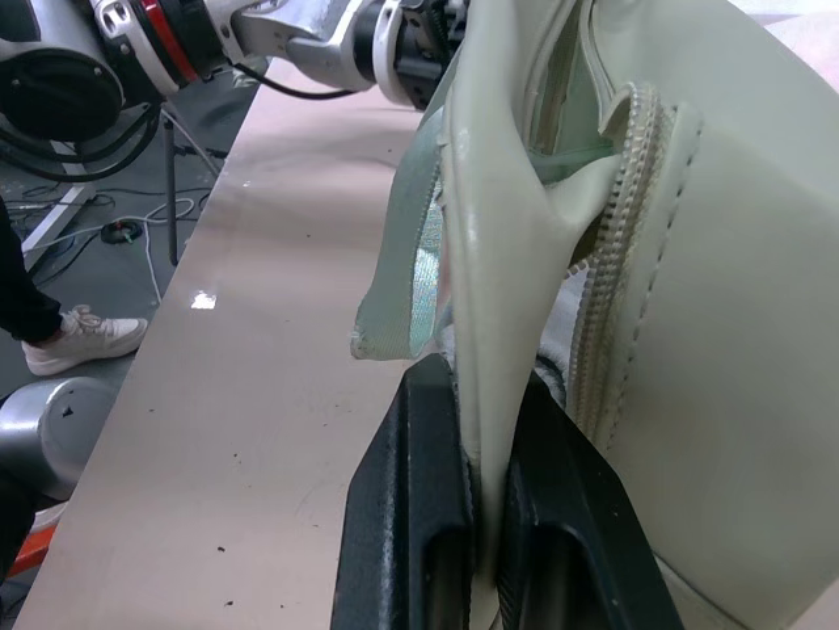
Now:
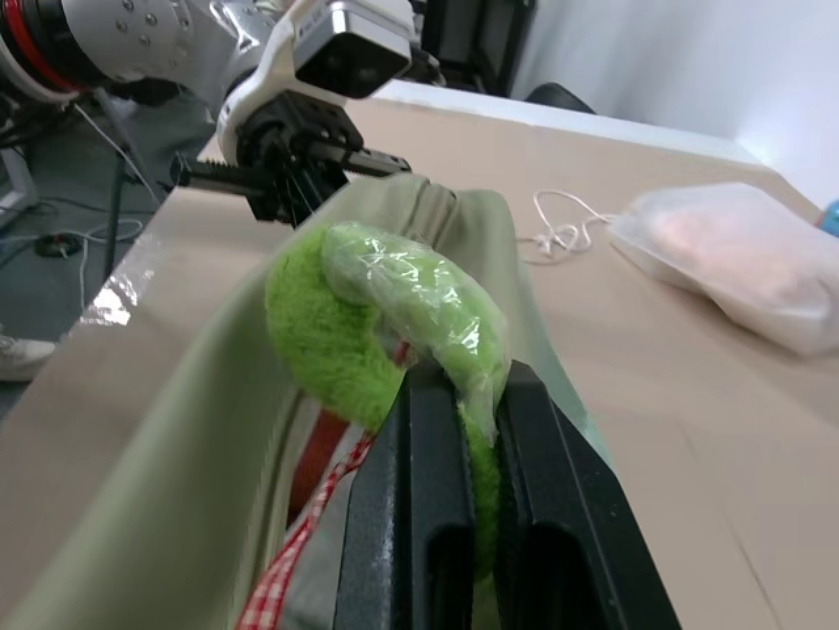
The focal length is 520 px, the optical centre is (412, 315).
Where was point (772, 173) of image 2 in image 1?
out of view
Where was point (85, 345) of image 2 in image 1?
[209, 243]
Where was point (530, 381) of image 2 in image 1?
on the gripper
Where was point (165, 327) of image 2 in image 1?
[275, 221]
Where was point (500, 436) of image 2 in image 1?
on the gripper
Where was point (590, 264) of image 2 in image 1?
hidden
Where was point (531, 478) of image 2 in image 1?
on the gripper
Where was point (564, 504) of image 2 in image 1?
on the gripper
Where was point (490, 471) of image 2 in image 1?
on the gripper
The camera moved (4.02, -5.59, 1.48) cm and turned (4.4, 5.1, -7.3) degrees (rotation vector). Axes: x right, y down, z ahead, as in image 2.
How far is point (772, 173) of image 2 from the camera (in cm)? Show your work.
Match in image 1: out of view, so can't triangulate
Estimated depth ≈ 76.3 cm
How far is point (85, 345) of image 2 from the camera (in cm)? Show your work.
Match in image 1: (209, 243)
Lens distortion: small
Without the rotation = (209, 243) rotated by (-4.4, -5.1, 7.3) degrees = (165, 252)
Parallax in y = 252 - 345 = -93 px
Pixels from centre = 252 - 315 = -63 px
Depth = (focal length * move down - pixels from centre * move ahead) / parallax = (520 * (-5.59) - (-63) * 1.48) / (-93) = (-2906.8 - (-93.24)) / (-93) = -2813.56 / (-93) = 30.3 cm
